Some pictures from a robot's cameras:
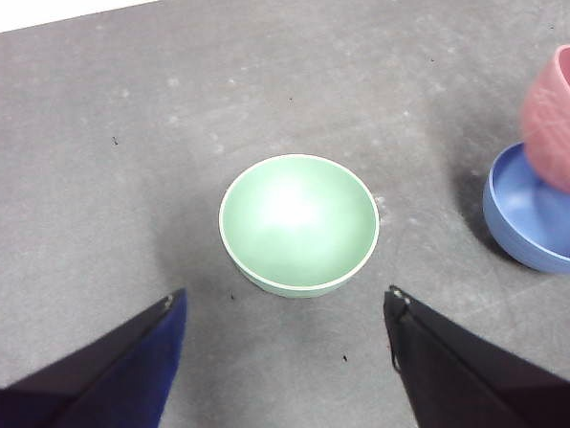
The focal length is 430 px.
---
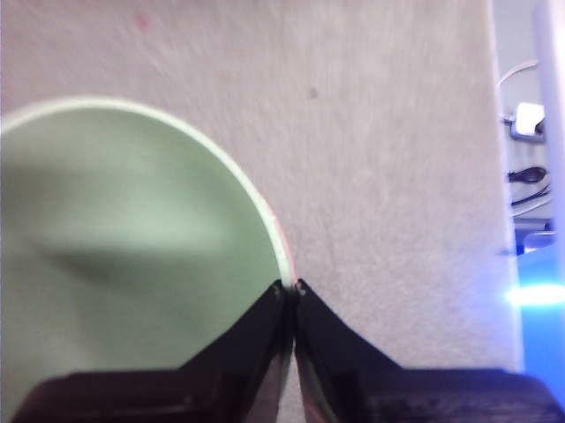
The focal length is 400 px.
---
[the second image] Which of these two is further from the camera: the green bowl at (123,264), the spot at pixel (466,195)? the spot at pixel (466,195)
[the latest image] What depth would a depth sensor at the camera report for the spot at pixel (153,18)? roughly 30.0 centimeters
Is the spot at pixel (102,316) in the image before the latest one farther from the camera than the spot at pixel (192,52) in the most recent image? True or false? true
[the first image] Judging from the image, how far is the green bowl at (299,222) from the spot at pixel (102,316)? roughly 22.2 centimeters
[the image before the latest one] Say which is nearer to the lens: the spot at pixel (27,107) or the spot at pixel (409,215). the spot at pixel (409,215)
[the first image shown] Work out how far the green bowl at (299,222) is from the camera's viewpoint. roughly 48.1 centimeters
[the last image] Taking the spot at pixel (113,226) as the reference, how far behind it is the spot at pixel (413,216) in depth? roughly 9.8 centimeters
